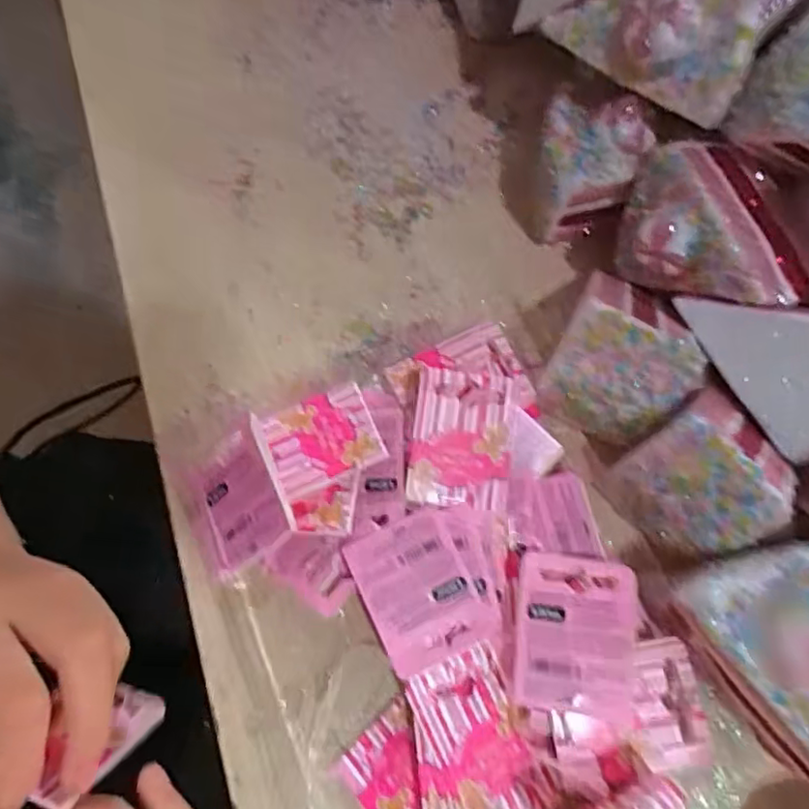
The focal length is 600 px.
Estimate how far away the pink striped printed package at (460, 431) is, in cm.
26.4
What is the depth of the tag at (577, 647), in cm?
23.8
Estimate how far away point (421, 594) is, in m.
0.250
